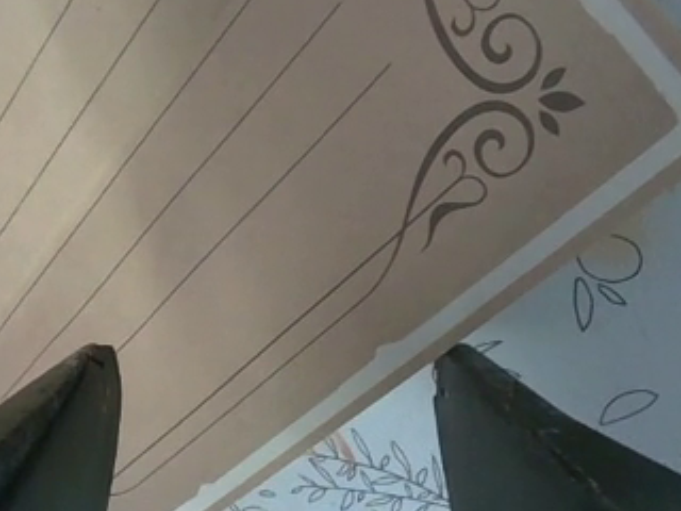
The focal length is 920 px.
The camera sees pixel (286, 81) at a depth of 14.8 centimeters.
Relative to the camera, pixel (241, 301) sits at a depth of 17.1 centimeters.
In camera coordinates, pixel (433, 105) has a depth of 14.0 centimeters.
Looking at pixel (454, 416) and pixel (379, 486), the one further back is pixel (379, 486).
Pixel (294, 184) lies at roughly 15.6 centimeters from the camera.
